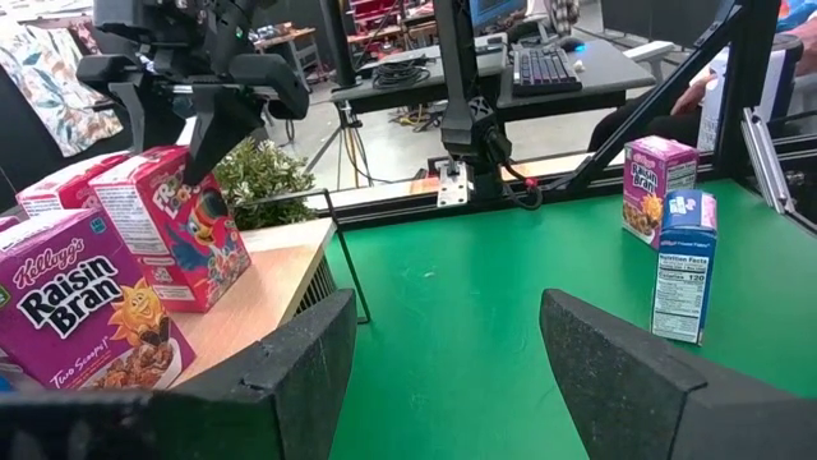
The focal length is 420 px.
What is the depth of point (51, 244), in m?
0.215
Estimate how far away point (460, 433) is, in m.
0.356
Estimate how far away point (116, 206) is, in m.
0.293
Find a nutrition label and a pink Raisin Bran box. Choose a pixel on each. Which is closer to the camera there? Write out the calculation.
Nutrition label: at (120, 198), depth ≈ 29.0 cm
Pink Raisin Bran box: at (659, 160), depth ≈ 45.8 cm
Depths: 29.0 < 45.8
Closer: nutrition label
